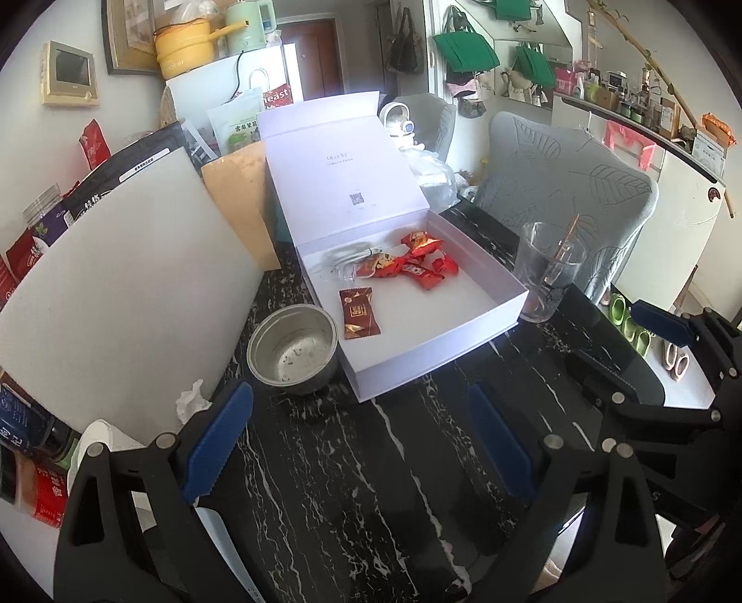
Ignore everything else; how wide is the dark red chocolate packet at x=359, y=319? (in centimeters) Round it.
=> 4 cm
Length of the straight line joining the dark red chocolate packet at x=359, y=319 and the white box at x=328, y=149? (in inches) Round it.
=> 12 in
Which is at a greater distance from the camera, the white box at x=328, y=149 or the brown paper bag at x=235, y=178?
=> The white box
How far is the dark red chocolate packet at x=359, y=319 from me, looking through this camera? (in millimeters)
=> 344 mm
